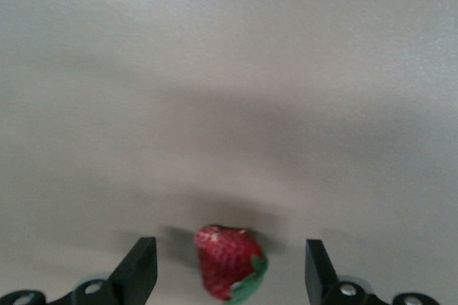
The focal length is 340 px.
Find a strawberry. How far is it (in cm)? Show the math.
Position in the image: (233, 259)
Edges: (225, 227), (241, 302)
Size in the image = √((241 − 225)² + (302 − 227)²) = 77 px
Physical size ≈ 3.4 cm
Distance from the camera = focal length × physical size ÷ size in the image = 340 × 3.4 ÷ 77 = 15.0 cm
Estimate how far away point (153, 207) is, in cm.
16.5
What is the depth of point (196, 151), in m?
0.159
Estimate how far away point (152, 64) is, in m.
0.149
